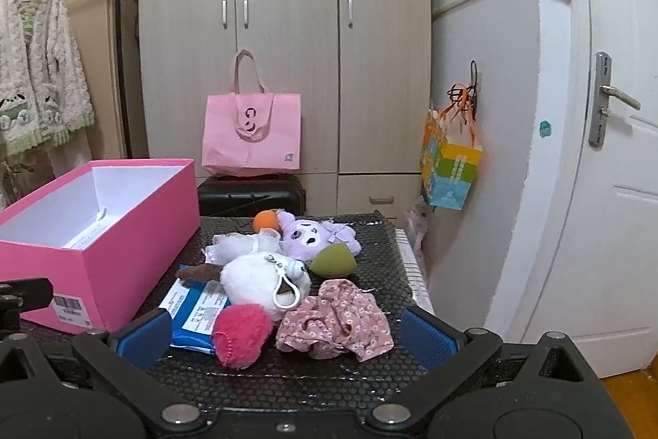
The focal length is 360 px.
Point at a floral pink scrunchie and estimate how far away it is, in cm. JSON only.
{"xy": [339, 322], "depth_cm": 30.2}
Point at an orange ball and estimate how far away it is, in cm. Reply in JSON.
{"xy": [267, 220], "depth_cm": 47.9}
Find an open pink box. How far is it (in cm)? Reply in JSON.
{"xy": [109, 263], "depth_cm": 31.0}
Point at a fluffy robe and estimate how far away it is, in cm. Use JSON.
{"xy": [20, 61], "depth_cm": 83.1}
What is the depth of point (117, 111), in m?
1.281
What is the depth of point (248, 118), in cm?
111.1
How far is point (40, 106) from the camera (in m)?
0.969
